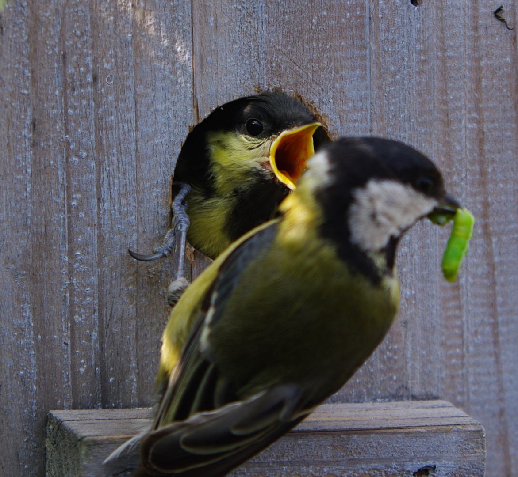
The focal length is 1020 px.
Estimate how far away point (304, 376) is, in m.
0.245
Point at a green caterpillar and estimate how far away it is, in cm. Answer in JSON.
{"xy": [457, 244], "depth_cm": 24.3}
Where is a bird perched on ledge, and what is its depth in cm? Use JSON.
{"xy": [289, 308], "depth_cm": 24.5}
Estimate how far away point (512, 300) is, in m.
0.313
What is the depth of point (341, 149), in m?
0.248
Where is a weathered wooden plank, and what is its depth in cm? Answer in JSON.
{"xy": [301, 447], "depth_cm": 25.8}
